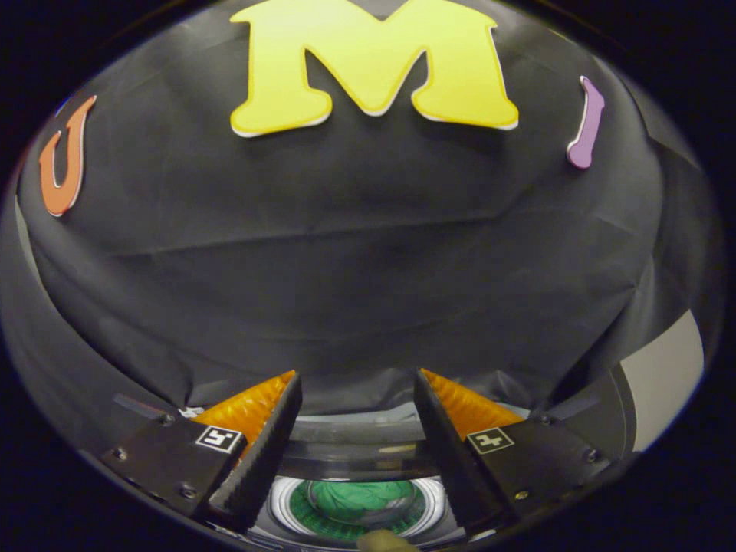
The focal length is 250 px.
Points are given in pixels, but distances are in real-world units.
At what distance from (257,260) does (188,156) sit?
7.99 inches

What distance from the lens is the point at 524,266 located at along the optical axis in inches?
16.80

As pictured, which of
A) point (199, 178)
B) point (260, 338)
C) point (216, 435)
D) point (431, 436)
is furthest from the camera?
point (260, 338)

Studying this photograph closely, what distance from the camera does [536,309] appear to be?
52.5cm

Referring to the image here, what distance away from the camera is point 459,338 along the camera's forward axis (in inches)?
21.69

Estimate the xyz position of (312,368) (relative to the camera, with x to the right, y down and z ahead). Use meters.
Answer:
(-0.132, 0.254, 0.543)

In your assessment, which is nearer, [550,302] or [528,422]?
[528,422]

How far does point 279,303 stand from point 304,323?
3.05 inches

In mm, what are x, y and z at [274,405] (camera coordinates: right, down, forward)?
(-47, 75, 102)

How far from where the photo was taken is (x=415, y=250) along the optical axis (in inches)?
14.43

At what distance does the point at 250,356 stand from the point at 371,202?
1.598 feet

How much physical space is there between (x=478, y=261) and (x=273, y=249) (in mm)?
333

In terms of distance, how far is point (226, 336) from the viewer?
470mm

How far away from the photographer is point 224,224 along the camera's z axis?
28.5 cm

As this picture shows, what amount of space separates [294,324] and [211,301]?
171 millimetres

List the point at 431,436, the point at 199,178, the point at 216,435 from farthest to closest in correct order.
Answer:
the point at 199,178 > the point at 431,436 > the point at 216,435

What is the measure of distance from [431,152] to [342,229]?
0.16 m

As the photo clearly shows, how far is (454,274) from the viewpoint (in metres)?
0.41

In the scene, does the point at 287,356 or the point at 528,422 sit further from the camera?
the point at 287,356

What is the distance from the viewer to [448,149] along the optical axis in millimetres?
260

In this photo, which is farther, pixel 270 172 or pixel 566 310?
pixel 566 310

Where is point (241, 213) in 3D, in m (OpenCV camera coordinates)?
(-0.163, -0.093, 0.280)

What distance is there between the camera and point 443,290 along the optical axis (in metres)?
0.44
